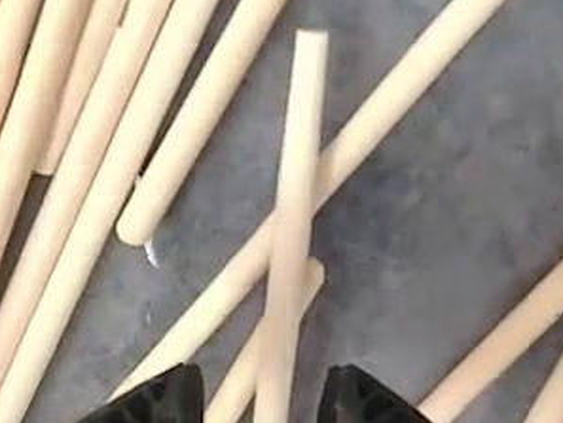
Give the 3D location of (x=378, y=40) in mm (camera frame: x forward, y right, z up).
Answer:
(131, 15, 26)

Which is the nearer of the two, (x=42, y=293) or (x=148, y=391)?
(x=148, y=391)

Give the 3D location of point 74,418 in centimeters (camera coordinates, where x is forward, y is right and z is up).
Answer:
(15.0, -3.7, -3.7)

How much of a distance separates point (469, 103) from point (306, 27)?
2.8 centimetres

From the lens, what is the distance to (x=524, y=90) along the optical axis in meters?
0.134

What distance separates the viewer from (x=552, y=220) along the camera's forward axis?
0.140 meters

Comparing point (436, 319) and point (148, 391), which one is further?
point (436, 319)

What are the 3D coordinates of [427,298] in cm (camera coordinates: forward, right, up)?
(14.4, 2.5, -1.5)

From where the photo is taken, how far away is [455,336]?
0.479 feet

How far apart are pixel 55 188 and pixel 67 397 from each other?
0.126 ft

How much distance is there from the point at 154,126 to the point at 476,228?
5.5 centimetres

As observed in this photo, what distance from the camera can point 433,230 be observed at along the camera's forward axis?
0.460 feet

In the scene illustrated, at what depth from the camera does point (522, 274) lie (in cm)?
14.3

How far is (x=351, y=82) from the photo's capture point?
0.133 metres

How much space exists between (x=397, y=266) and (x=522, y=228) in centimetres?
2.1

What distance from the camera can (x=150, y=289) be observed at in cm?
14.3

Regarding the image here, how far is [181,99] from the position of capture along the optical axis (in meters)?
0.135

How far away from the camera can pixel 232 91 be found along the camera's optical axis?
0.437ft

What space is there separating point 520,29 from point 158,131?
0.189ft
